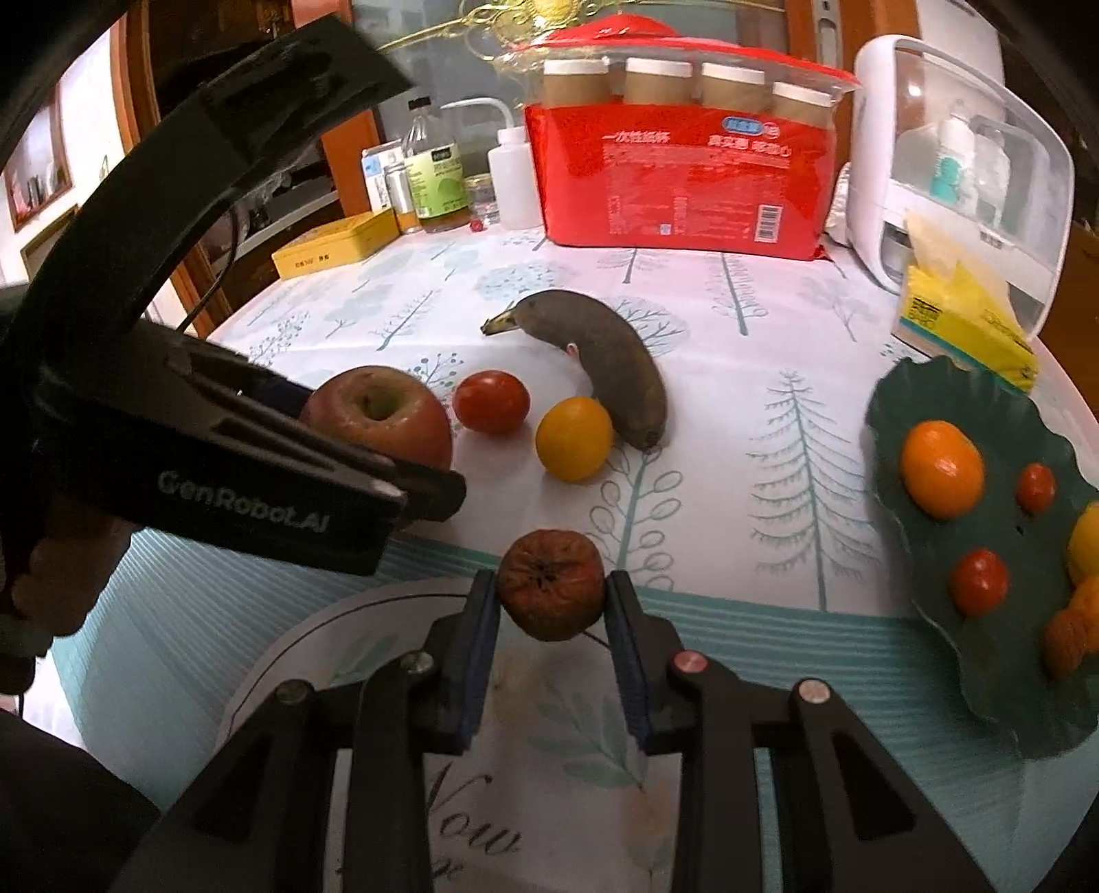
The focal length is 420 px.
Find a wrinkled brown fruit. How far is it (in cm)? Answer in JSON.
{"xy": [550, 595], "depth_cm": 10.3}
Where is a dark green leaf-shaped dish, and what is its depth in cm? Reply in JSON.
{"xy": [893, 413], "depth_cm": 15.4}
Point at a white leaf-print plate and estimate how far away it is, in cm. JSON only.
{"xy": [385, 617], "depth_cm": 14.5}
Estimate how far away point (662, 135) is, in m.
0.250
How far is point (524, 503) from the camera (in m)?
0.174
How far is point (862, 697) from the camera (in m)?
0.100
